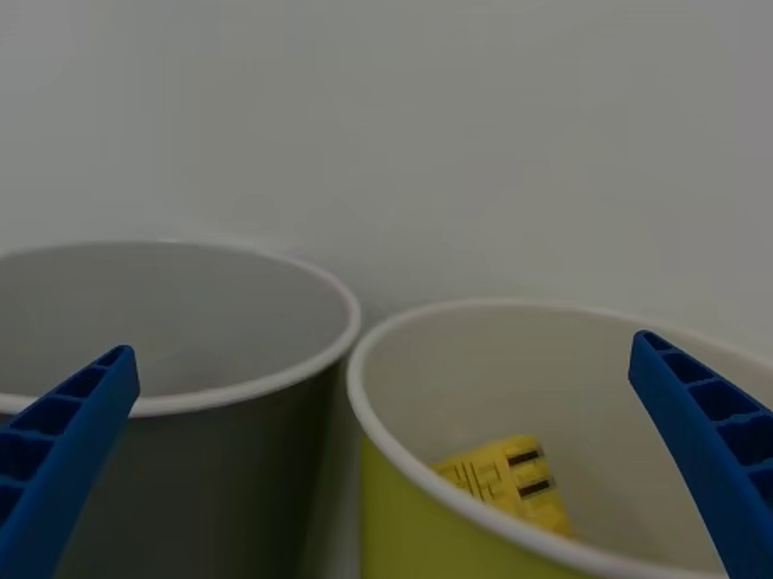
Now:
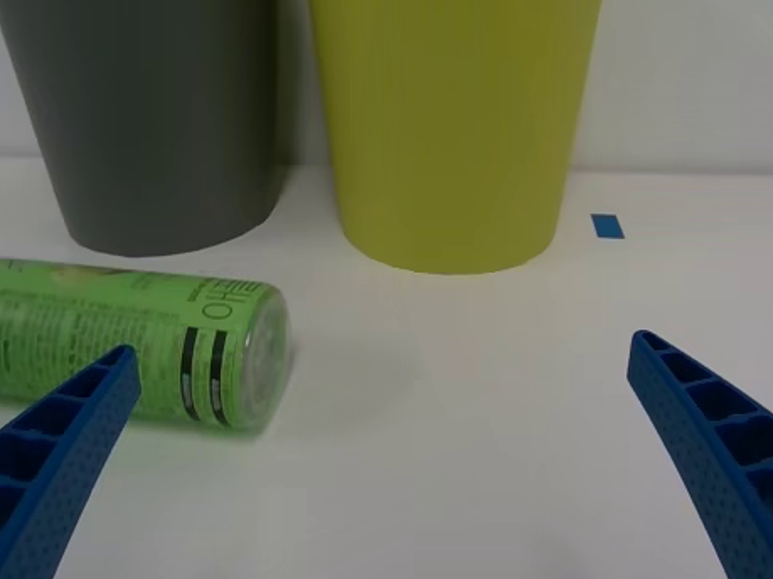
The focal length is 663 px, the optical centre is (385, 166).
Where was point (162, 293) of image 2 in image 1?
out of view
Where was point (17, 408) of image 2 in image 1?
out of view
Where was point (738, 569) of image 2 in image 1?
on the gripper
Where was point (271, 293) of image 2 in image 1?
out of view
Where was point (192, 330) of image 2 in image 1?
out of view
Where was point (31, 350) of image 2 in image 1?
out of view
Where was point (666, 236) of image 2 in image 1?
out of view
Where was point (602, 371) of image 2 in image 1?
out of view
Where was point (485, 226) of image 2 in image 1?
out of view
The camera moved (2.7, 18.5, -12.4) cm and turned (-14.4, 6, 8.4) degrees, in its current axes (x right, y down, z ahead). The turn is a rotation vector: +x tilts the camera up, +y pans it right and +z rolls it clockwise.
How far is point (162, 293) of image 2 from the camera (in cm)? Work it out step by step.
In image 1: out of view, so can't triangulate
Depth by eye ≈ 28.9 cm
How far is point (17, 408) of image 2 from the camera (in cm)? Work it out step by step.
In image 1: out of view, so can't triangulate
Depth by eye ≈ 31.3 cm
